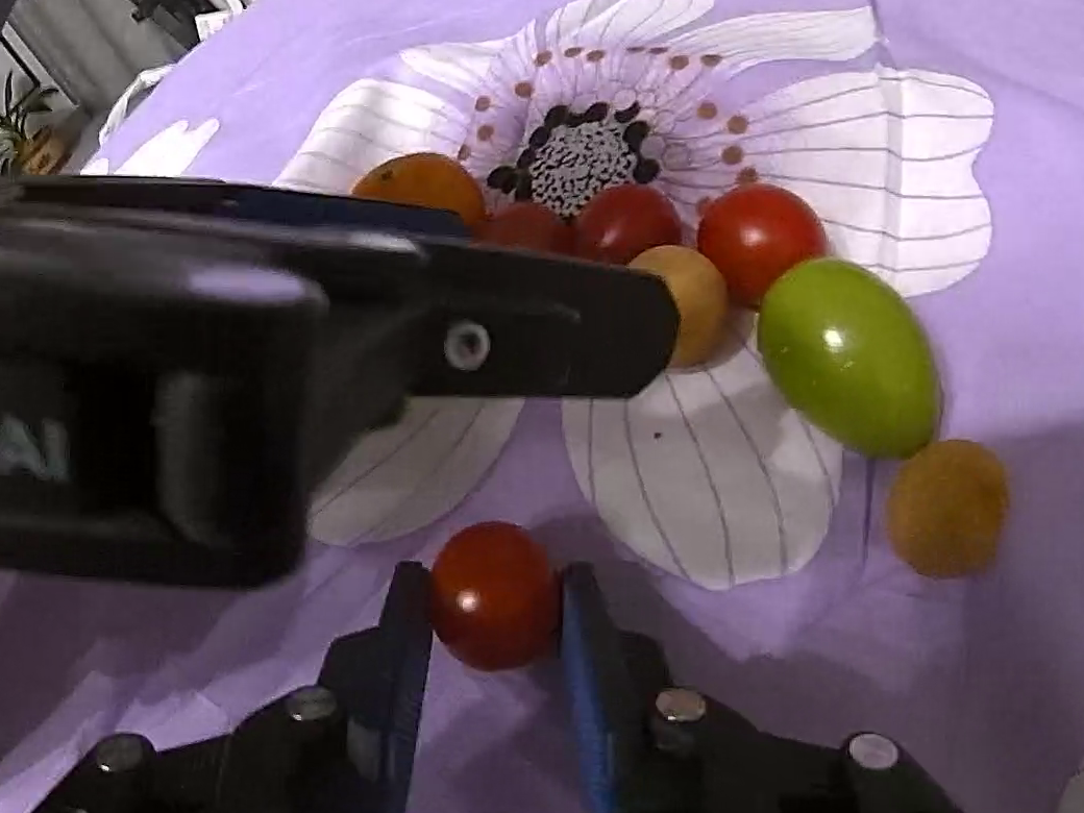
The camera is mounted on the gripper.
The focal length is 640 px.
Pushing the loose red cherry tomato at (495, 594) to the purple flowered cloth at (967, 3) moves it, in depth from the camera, farther
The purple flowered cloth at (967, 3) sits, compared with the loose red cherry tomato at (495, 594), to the right in the photo.
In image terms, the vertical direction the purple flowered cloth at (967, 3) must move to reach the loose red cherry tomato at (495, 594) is down.
